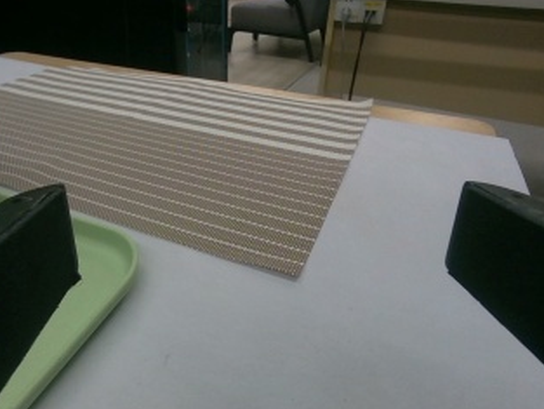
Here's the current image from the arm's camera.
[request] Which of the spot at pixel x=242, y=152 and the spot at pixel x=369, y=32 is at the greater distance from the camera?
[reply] The spot at pixel x=369, y=32.
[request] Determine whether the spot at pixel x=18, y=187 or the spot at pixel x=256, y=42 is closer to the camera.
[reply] The spot at pixel x=18, y=187.
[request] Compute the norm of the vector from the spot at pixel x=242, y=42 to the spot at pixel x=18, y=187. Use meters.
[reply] 3.875 meters.
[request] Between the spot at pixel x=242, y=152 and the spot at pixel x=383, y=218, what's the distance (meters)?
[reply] 0.135 meters.
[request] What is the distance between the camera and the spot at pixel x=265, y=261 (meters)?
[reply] 0.223 meters.
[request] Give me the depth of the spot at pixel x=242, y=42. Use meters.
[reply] 3.787 meters.
